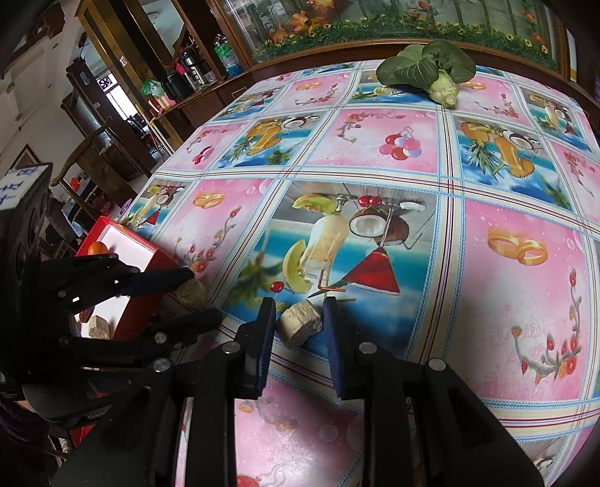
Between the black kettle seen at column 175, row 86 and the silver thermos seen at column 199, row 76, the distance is 21.2 cm.
